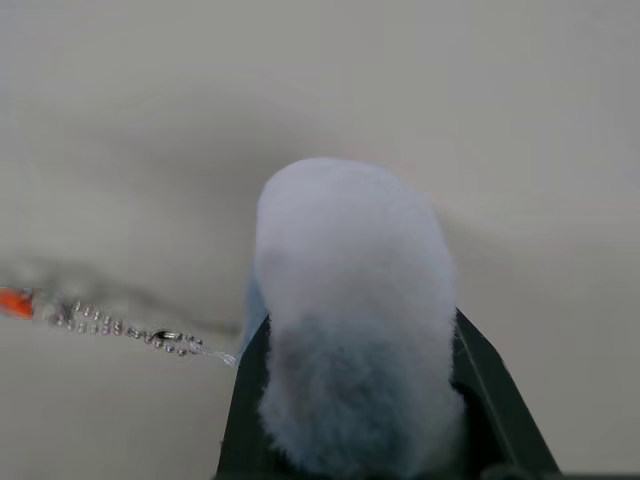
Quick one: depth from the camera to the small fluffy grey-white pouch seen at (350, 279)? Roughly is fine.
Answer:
7 centimetres
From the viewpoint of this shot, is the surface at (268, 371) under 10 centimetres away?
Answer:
yes
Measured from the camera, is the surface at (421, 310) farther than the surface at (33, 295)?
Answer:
no
